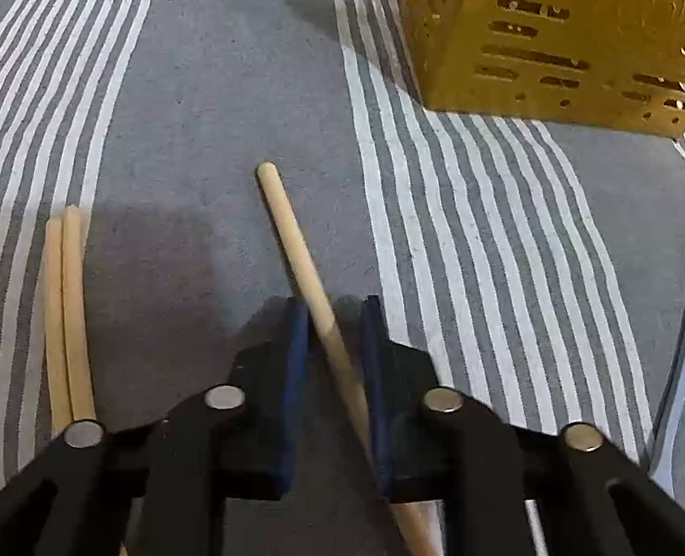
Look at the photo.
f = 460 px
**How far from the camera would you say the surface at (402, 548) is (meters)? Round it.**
approx. 0.10 meters

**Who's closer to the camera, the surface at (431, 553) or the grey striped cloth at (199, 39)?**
the surface at (431, 553)

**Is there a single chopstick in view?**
yes

